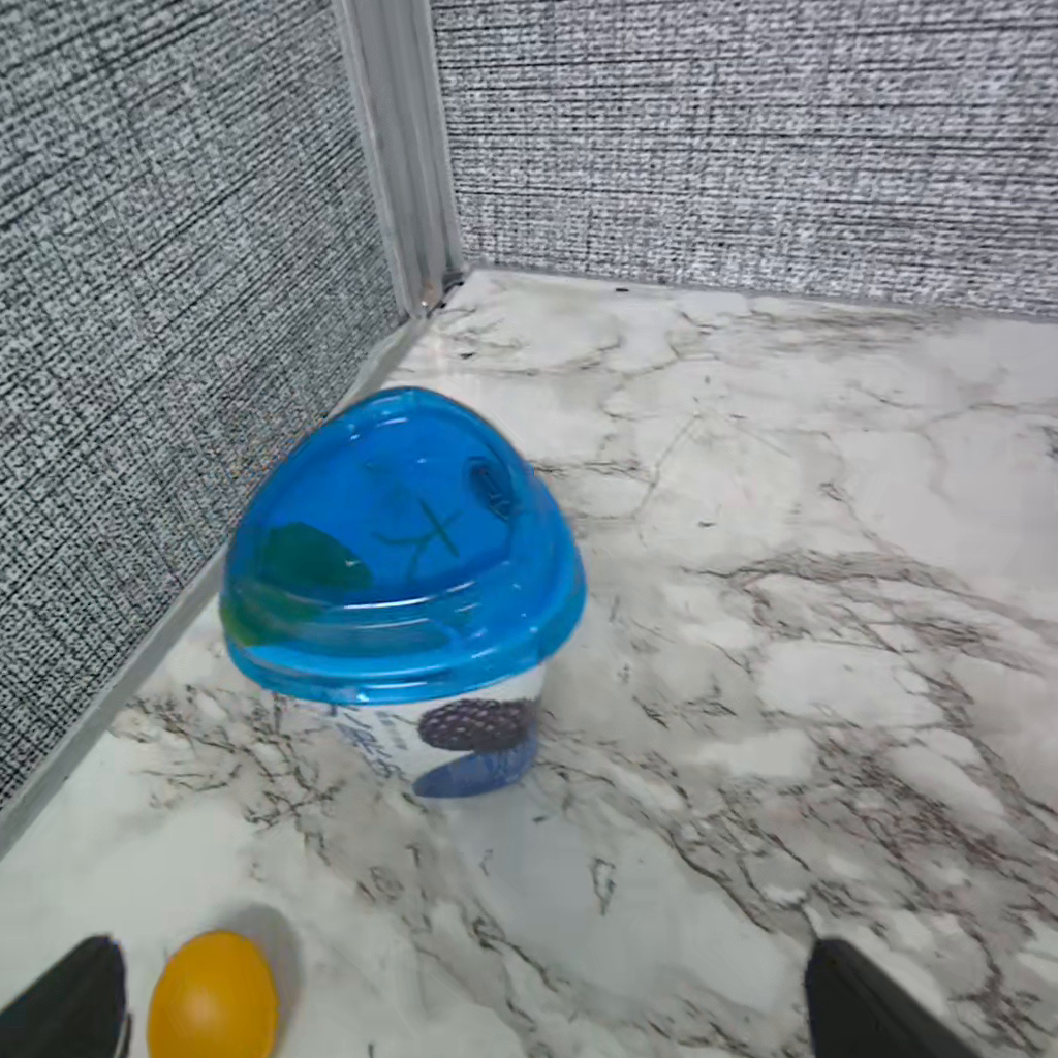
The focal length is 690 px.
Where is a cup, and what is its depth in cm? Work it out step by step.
Pixel: (402, 591)
Edges: (268, 480), (542, 671)
Size in the image = √((542 − 268)² + (671 − 480)²) = 334 px
True size ≈ 8.5 cm
Distance = focal length × true size ÷ size in the image = 690 × 8.5 ÷ 334 = 17.6 cm
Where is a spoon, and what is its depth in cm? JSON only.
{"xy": [211, 1020], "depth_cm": 19.7}
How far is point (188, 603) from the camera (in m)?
0.385
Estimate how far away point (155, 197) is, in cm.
33.7
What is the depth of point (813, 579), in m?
0.272
